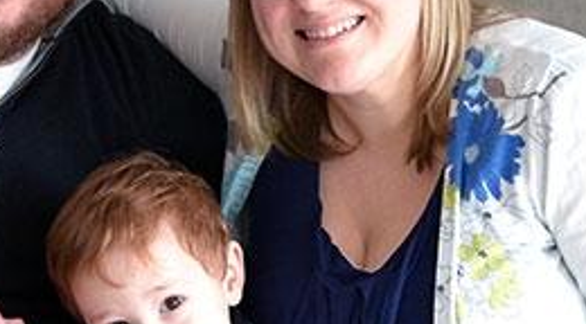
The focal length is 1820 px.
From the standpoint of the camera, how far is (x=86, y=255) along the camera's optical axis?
1.91m

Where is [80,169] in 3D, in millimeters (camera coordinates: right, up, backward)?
(-251, -9, -2136)

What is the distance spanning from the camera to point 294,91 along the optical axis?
6.72ft

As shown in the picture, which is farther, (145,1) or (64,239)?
(145,1)

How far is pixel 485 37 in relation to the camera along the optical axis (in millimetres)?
1934

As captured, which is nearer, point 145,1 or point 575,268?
point 575,268

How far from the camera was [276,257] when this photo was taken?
205 centimetres

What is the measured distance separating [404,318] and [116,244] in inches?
12.3

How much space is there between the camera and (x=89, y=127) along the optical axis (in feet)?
7.08

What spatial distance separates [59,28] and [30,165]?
0.18m

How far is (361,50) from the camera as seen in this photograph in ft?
6.08

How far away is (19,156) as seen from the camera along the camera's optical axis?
2099 millimetres

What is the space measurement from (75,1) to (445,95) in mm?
519

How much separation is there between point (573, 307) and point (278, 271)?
343 mm

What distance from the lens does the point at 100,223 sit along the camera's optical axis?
1.91 metres

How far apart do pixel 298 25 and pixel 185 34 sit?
39 centimetres

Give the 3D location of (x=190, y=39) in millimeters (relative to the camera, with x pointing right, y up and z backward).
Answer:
(-126, 151, -2233)

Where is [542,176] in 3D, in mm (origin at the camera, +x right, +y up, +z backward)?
(249, -15, -1837)

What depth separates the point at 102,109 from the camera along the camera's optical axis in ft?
7.15

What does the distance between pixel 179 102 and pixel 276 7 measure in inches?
14.5
